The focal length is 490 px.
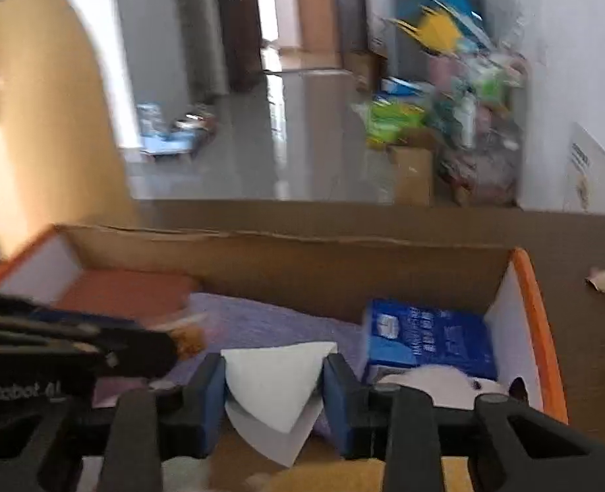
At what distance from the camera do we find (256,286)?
32.2 cm

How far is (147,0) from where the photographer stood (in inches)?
105.26

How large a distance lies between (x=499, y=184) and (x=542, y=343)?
1.847 meters

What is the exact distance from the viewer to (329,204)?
48.4 centimetres

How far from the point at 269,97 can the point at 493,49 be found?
2.401m

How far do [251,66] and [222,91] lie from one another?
43.2cm

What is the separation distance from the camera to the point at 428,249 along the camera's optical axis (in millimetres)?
285

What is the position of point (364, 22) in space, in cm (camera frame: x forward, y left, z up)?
(410.6, -58.5, 201.4)

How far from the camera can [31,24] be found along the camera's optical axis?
0.971 ft

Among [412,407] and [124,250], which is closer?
[412,407]

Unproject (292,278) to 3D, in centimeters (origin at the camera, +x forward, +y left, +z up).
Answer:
(31.3, 0.6, -2.1)

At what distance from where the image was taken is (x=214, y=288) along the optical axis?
0.331 metres

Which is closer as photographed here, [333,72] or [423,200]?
[423,200]

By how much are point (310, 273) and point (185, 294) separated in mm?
83

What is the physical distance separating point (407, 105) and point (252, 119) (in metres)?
1.304

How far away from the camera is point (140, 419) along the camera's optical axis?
85mm

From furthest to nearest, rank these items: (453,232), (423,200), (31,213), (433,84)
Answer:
(433,84)
(423,200)
(453,232)
(31,213)

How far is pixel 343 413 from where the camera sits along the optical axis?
0.351 ft

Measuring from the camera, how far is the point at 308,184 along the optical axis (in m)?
2.444

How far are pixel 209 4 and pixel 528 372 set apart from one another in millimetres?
4055

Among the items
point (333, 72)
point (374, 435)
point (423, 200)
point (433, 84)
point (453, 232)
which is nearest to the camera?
point (374, 435)

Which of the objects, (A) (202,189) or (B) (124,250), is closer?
(B) (124,250)

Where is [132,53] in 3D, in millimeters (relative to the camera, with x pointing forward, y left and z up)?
(2578, 976, 1121)
